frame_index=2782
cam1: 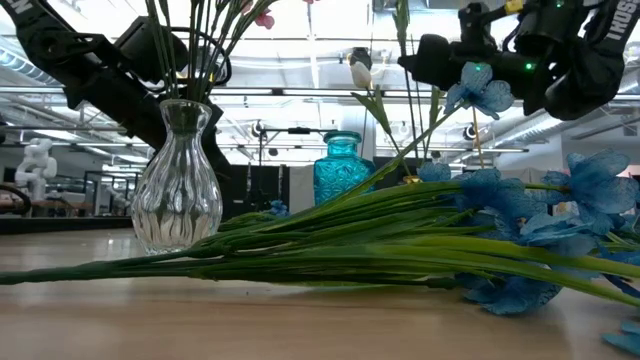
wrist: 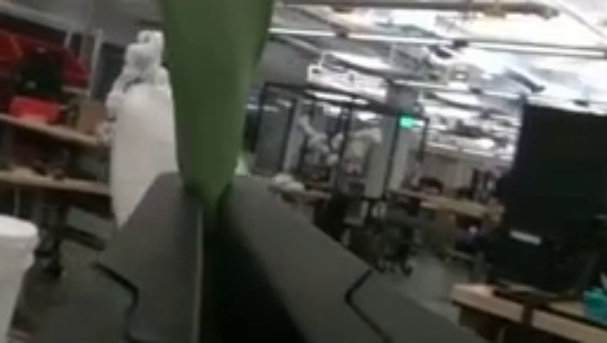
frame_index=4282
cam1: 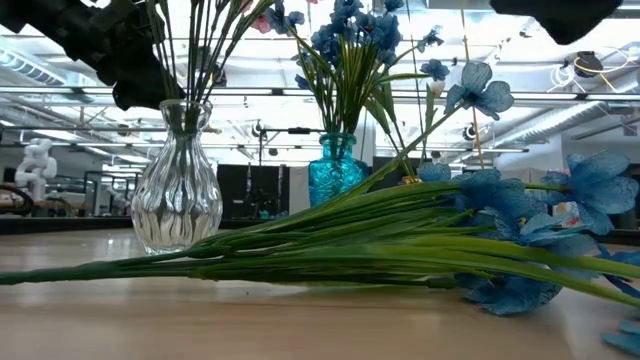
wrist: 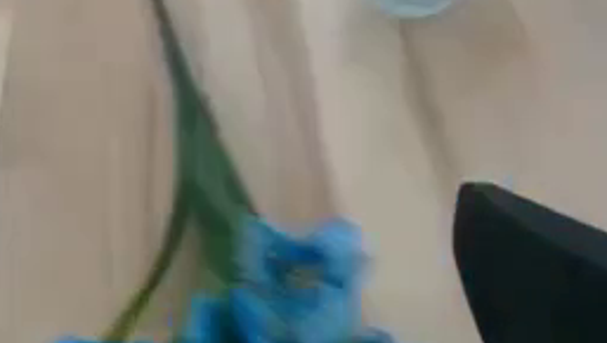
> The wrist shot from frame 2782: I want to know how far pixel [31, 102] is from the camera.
about 4.4m
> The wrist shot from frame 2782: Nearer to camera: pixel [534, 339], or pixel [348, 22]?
pixel [534, 339]
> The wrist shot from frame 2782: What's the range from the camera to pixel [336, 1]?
about 5.2m
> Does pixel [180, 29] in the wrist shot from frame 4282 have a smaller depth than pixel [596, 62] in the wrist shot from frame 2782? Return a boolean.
true
